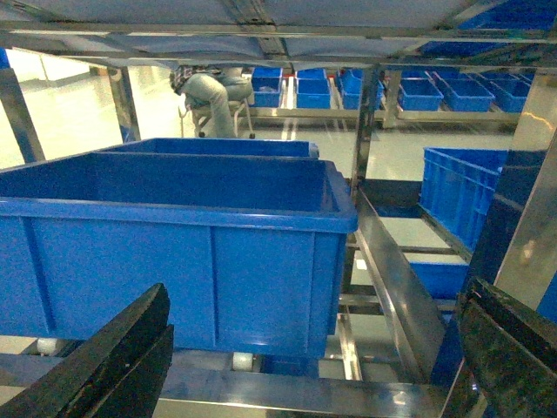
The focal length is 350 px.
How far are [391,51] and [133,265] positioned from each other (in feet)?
1.69

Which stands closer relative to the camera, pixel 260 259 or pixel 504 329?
pixel 504 329

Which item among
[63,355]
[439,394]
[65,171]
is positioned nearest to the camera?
[439,394]

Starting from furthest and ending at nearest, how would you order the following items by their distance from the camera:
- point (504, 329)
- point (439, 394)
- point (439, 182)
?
point (439, 182) > point (439, 394) > point (504, 329)

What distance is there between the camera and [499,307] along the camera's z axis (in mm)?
85

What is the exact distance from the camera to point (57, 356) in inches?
15.47

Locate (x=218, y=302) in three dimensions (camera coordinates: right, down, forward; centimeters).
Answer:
(-7.1, 8.9, 36.7)

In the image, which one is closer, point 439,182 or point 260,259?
point 260,259

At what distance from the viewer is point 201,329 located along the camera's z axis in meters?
0.38

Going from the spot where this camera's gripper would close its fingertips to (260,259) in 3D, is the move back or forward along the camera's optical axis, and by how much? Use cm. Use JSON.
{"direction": "forward", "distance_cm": 24.4}

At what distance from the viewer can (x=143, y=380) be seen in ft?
0.27

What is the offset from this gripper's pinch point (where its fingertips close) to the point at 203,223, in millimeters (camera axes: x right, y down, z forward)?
(-85, -17, 223)

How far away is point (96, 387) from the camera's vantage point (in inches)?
2.59

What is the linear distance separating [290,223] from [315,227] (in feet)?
0.08

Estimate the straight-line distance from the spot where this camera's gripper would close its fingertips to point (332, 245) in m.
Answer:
0.24

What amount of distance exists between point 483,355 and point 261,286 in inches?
10.92

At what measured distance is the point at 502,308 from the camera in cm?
8.4

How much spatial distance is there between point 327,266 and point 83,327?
286 millimetres

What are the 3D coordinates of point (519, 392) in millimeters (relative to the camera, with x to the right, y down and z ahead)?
(53, 40, 80)

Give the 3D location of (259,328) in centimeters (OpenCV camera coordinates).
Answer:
(-2.8, 11.9, 37.5)

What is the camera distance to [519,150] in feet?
0.77

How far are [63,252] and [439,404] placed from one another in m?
0.40

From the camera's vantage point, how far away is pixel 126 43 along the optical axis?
1.802 feet

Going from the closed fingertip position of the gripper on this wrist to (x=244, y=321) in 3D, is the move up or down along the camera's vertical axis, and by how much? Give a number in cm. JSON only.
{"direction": "down", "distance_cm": 8.8}

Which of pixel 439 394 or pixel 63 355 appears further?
pixel 63 355

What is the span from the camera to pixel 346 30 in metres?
0.41

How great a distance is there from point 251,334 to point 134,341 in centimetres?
31.7
